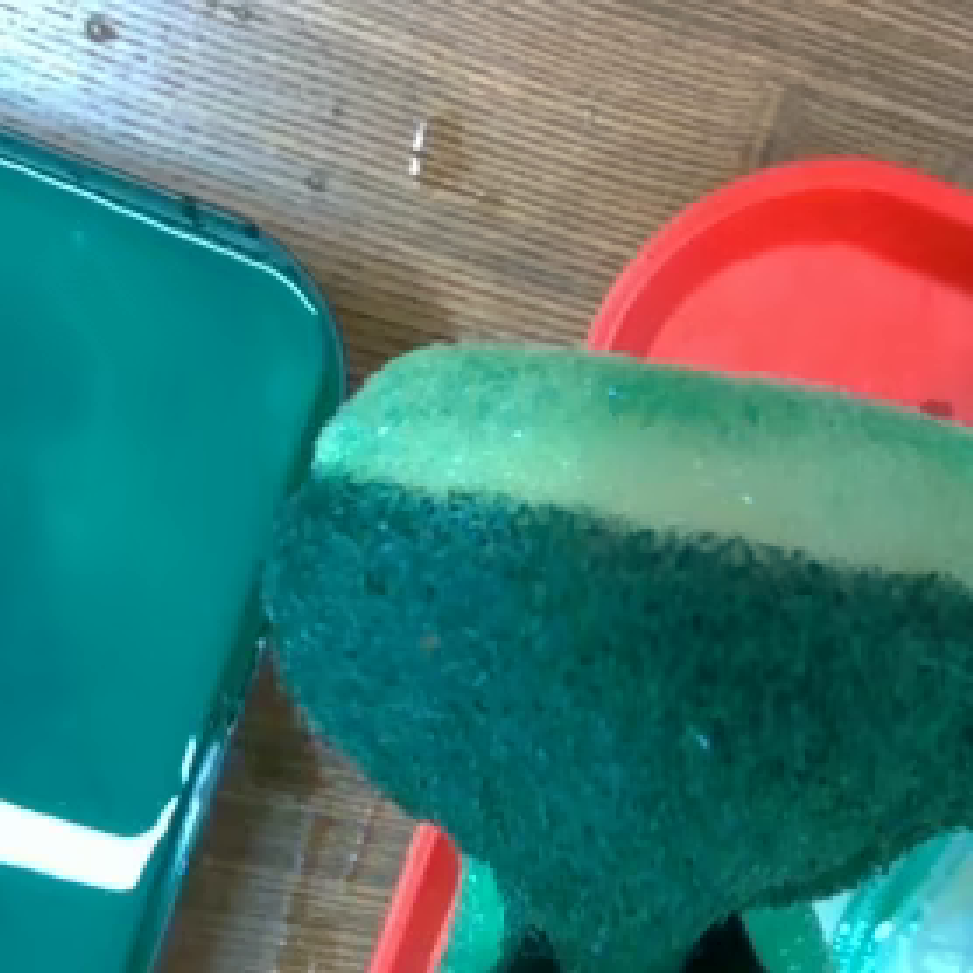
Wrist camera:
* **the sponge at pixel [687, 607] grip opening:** 5 cm.
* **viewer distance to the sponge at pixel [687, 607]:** 7 cm.
